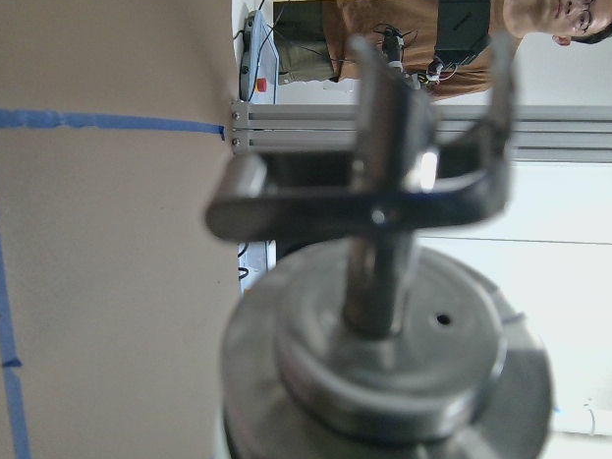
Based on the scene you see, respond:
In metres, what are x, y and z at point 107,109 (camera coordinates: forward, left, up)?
(0.322, 0.140, 0.085)

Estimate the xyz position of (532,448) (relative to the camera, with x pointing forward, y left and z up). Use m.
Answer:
(0.107, -0.054, -0.052)

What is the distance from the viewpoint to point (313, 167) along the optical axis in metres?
0.126

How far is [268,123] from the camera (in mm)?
567

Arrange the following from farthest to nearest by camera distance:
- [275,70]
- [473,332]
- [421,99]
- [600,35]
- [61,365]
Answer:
[600,35] → [275,70] → [61,365] → [473,332] → [421,99]

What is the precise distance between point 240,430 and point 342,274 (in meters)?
0.051

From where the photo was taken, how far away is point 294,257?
142mm

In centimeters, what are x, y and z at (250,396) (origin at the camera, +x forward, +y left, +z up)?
(11.5, 1.4, -4.2)

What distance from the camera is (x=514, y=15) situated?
1393 mm

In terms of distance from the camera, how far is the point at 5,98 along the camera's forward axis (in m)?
0.234

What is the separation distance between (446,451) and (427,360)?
0.021 metres

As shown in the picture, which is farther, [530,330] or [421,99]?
[530,330]

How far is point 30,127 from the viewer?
252 millimetres

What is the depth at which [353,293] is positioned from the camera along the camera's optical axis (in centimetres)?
11.8

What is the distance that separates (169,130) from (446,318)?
1.163 feet

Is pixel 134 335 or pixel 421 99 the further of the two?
pixel 134 335

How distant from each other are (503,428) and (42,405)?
265 millimetres

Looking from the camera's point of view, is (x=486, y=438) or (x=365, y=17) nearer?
(x=486, y=438)

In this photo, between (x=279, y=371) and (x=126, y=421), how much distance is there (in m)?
0.304

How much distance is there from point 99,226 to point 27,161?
0.253ft

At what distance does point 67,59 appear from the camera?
0.279 m

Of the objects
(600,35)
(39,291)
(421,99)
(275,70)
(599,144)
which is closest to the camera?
(421,99)

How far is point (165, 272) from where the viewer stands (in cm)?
42.3
